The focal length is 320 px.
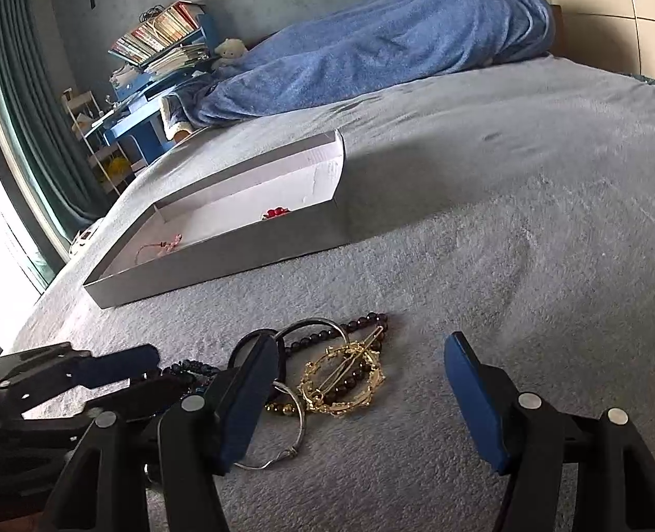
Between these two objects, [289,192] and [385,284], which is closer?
[385,284]

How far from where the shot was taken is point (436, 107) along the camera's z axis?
468 mm

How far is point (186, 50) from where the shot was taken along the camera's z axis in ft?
3.577

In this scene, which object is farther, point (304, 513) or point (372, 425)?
point (372, 425)

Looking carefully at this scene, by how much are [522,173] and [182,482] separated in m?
0.290

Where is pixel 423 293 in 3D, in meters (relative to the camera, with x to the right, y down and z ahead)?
(0.052, 0.015, 0.169)

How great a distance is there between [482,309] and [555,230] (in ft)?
0.268

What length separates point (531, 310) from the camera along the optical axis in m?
0.132

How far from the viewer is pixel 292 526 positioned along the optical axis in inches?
3.67

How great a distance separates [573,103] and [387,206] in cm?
37.0

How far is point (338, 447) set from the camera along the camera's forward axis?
0.117m

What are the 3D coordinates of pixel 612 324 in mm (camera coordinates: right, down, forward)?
(130, 28, 102)

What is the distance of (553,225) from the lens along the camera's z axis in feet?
0.550

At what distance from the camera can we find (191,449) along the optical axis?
0.058 m

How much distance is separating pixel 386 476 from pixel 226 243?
18.9 cm

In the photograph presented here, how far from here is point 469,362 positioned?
3.54 inches

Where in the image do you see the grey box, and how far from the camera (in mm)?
[237,253], 238 mm

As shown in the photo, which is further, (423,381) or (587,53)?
(587,53)
